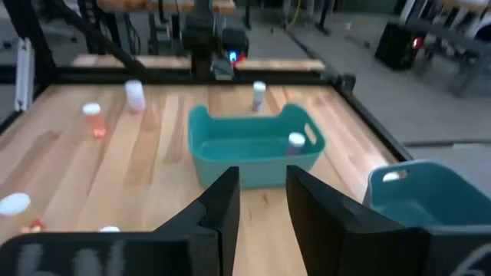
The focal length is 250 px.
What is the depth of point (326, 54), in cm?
318.2
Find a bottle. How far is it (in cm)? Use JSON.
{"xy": [133, 87], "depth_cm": 49.8}
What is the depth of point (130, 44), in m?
1.57
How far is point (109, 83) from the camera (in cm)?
60.9
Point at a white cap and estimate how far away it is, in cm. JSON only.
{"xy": [14, 203], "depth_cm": 27.2}
